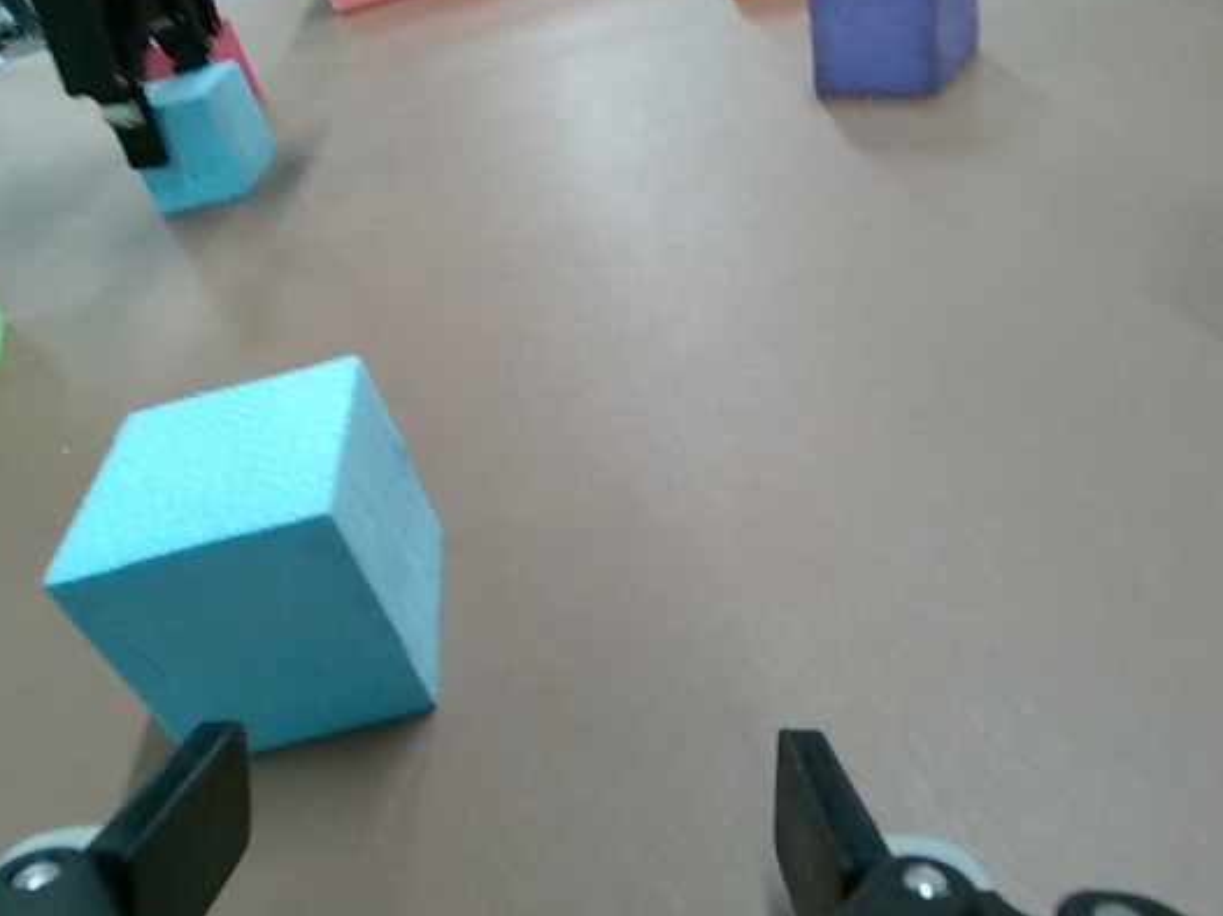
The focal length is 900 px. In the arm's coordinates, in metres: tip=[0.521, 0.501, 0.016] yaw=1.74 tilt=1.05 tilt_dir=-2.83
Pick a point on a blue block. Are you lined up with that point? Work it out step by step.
Blue block: pixel (245, 561)
Going straight down, the gripper lands at: (557, 818)
Error right in the picture ≈ -0.049 m
Error up in the picture ≈ 0.030 m
Picture right, in the arm's axes = (cos(yaw), sin(yaw)) = (cos(1.74), sin(1.74)) = (-0.168, 0.986)
Picture up, in the arm's axes = (-sin(yaw), cos(yaw)) = (-0.986, -0.168)
Move = error right * picture right + error up * picture up = -0.049 * (-0.168, 0.986) + 0.030 * (-0.986, -0.168) = (-0.021, -0.053) m
Goal = tip + move = (0.521, 0.501) + (-0.021, -0.053) = (0.500, 0.448) m
Length of the move = sqrt((-0.021)^2 + (-0.053)^2) = 0.057 m
Lined up (within 0.02 m)? 0.057 >= 0.02, so no
